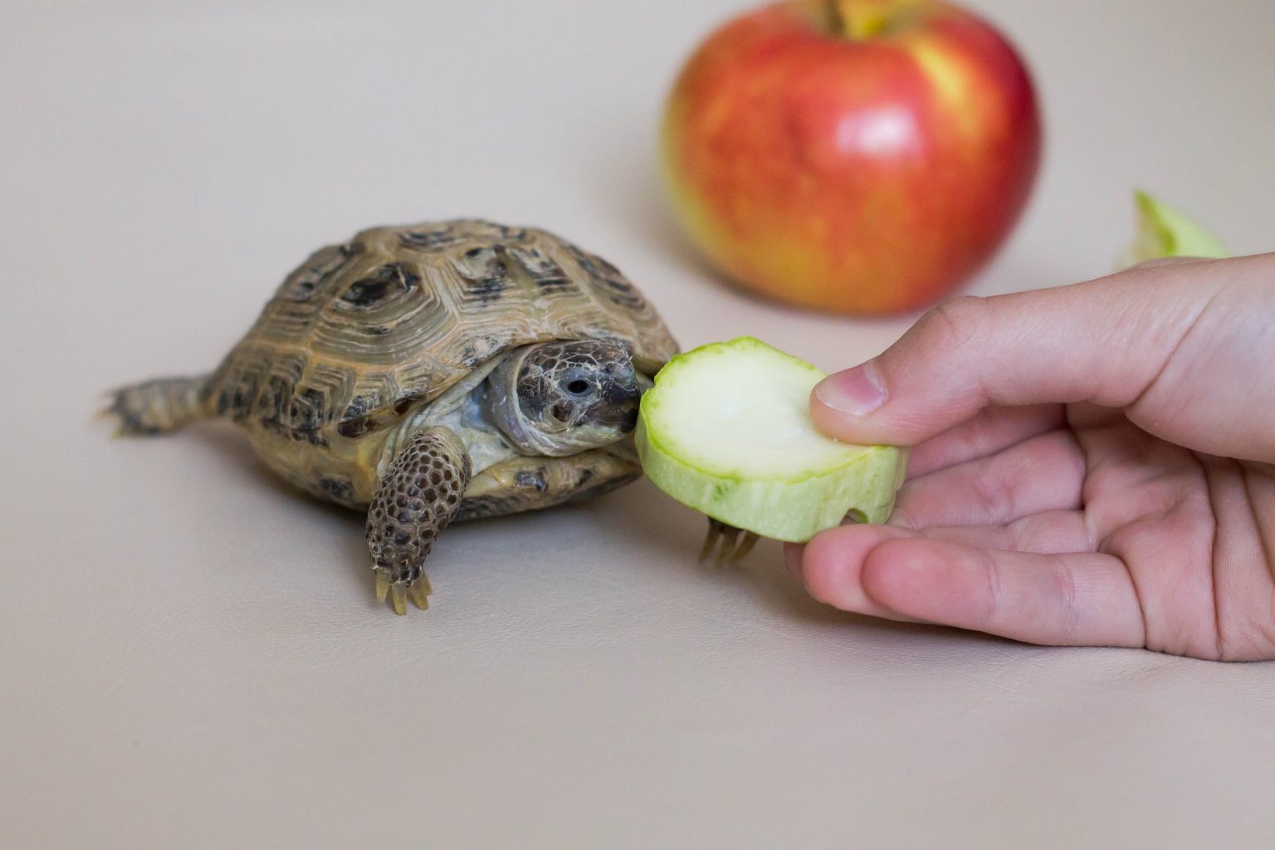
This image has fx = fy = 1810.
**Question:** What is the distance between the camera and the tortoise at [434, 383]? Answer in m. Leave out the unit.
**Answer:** 0.326

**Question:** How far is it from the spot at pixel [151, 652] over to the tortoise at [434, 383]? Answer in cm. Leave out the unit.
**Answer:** 6.8

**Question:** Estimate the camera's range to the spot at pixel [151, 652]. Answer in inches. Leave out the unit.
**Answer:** 12.1

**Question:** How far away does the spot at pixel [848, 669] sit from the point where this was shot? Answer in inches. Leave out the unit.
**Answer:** 11.9

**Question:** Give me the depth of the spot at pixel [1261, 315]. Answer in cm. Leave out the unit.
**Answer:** 29.5

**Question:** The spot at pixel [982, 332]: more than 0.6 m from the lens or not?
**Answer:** No

